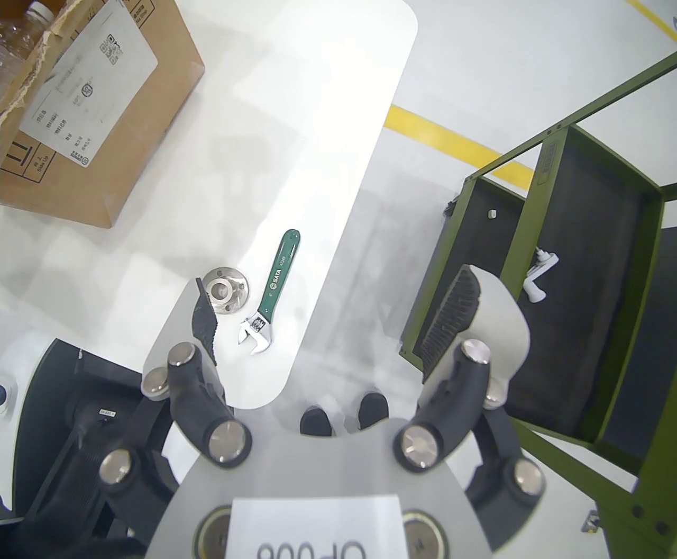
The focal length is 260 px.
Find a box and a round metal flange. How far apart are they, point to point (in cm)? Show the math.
Box: pixel (55, 169), depth: about 20.3 cm
Round metal flange: pixel (226, 288), depth: about 30.6 cm
Gap in the image plane: about 15.7 cm
Depth gap = 30.6 - 20.3 = 10.3 cm
Straight-line distance = sqrt(gap in the image plane^2 + depth gap^2) = sqrt(15.7^2 + 10.3^2) = 18.8 cm
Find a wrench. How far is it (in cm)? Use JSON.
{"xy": [257, 326], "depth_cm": 30.4}
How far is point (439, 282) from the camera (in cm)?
80.5
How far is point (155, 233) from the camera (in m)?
0.304
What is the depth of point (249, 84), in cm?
31.6
